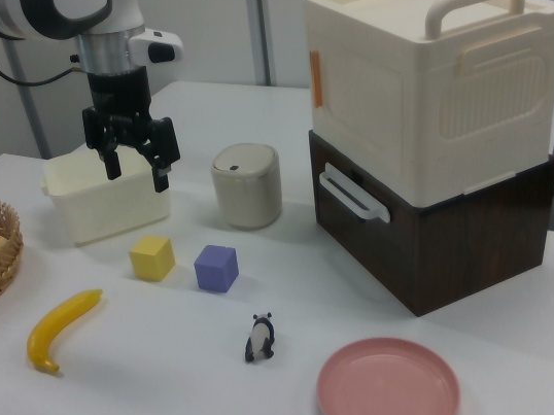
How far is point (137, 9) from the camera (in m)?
0.76
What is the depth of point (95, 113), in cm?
85.9
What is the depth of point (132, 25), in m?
0.75
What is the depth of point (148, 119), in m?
0.82
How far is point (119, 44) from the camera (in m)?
0.75
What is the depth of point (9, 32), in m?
0.69
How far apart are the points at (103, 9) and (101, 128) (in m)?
0.21
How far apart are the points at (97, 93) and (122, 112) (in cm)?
3.9
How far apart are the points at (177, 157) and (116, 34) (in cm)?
17.1
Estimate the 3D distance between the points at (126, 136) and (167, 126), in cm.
6.0
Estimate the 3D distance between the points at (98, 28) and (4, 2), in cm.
11.2
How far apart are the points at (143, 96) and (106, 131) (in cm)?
7.8
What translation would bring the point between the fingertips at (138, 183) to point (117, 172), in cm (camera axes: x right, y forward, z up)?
-3.4, 2.2, 1.8
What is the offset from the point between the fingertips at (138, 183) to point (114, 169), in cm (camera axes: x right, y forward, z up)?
-3.7, 1.6, 2.2
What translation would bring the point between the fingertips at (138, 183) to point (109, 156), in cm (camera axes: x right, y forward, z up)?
-4.1, 0.3, 4.0
